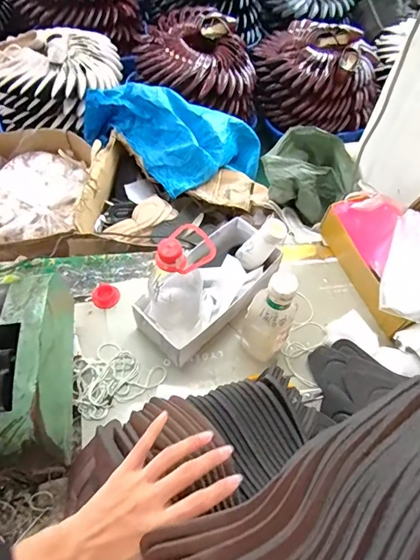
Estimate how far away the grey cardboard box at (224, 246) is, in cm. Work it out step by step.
Endpoints: (143, 334), (256, 230)
True span ≈ 28.4 cm
Apparent span = sqrt((256 - 143)^2 + (334 - 230)^2) = 154 px
Focal length ≈ 410 px
Depth = focal length * true span / apparent span = 410 * 28.4 / 154 = 75.6 cm
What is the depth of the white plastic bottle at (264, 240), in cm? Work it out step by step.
Endpoints: (282, 222), (242, 266)
True span ≈ 10.9 cm
Apparent span = sqrt((282 - 242)^2 + (266 - 222)^2) = 59 px
Depth = focal length * true span / apparent span = 410 * 10.9 / 59 = 75.7 cm
